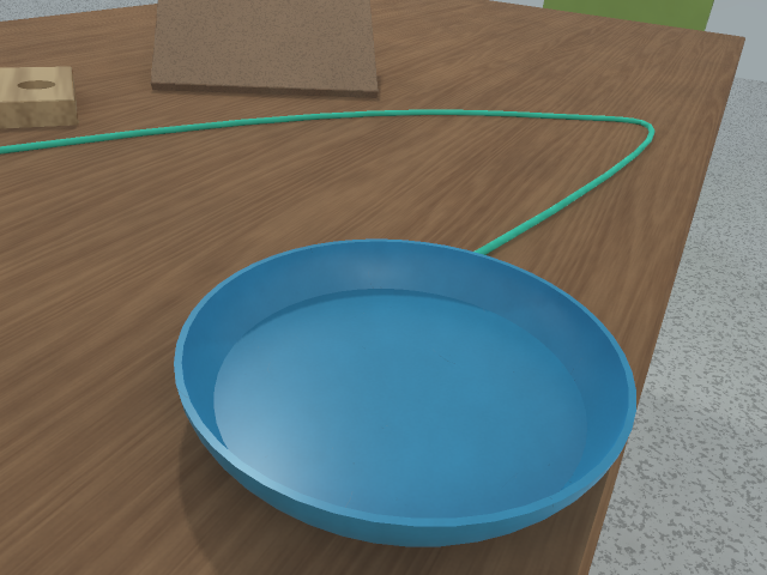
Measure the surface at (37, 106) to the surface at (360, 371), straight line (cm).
24.7
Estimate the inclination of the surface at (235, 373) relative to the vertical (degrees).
90
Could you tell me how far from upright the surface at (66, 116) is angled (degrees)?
0
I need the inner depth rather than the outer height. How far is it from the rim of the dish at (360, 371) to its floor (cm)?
1.4
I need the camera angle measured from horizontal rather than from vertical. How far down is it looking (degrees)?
31
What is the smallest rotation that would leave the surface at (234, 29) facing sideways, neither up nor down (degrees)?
55
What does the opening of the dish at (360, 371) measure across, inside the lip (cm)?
10.5
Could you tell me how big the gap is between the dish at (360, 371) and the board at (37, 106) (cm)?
19.8
